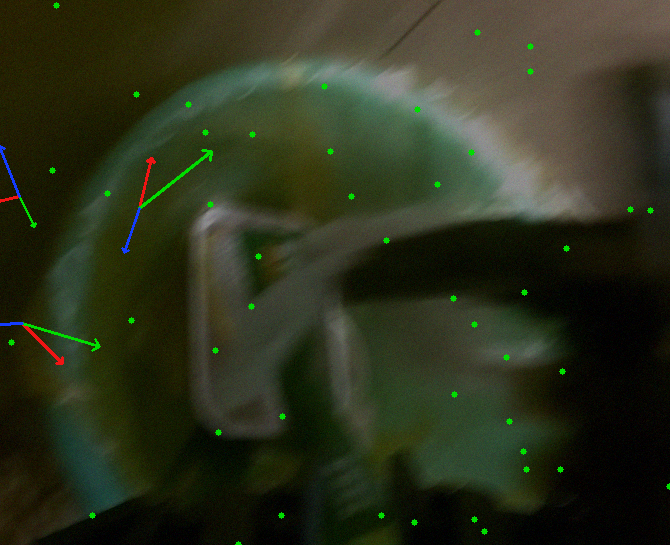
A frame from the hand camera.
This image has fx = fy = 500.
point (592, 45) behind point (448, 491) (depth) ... 127 millimeters
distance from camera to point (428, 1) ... 246 millimeters
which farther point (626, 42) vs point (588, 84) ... point (588, 84)
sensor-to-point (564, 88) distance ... 254 millimeters
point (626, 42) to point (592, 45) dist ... 20 millimeters
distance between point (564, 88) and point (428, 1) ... 91 millimeters
